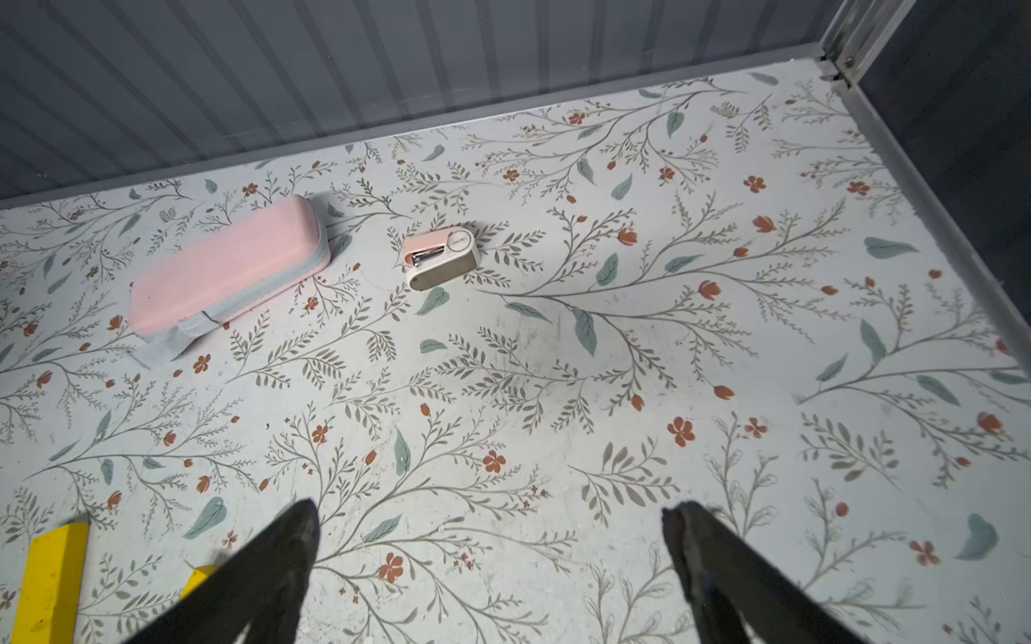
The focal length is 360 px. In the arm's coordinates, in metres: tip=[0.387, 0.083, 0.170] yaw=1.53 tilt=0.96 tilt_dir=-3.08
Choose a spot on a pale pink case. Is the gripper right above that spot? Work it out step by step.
Pale pink case: pixel (229, 266)
Spot straight below the gripper: (537, 523)
Offset right in the picture: about -0.250 m
Offset up in the picture: about 0.175 m
Picture right, in the arm's axes = (cos(yaw), sin(yaw)) = (cos(1.53), sin(1.53)) = (0.041, 0.999)
Picture up, in the arm's axes = (-sin(yaw), cos(yaw)) = (-0.999, 0.041)
Move = offset right * picture right + offset up * picture up = -0.250 * (0.041, 0.999) + 0.175 * (-0.999, 0.041) = (-0.185, -0.243) m
New position = tip + move = (0.387, 0.083) + (-0.185, -0.243) = (0.202, -0.160) m
Distance to move = sqrt((-0.185)^2 + (-0.243)^2) = 0.305 m
Lined up (within 0.02 m)? 0.305 >= 0.02, so no
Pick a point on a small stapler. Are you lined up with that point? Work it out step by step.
Small stapler: pixel (441, 258)
Spot straight below the gripper: (537, 523)
Offset right in the picture: about -0.069 m
Offset up in the picture: about 0.175 m
Picture right, in the arm's axes = (cos(yaw), sin(yaw)) = (cos(1.53), sin(1.53)) = (0.041, 0.999)
Picture up, in the arm's axes = (-sin(yaw), cos(yaw)) = (-0.999, 0.041)
Move = offset right * picture right + offset up * picture up = -0.069 * (0.041, 0.999) + 0.175 * (-0.999, 0.041) = (-0.178, -0.062) m
New position = tip + move = (0.387, 0.083) + (-0.178, -0.062) = (0.209, 0.021) m
Distance to move = sqrt((-0.178)^2 + (-0.062)^2) = 0.188 m
Lined up (within 0.02 m)? 0.188 >= 0.02, so no
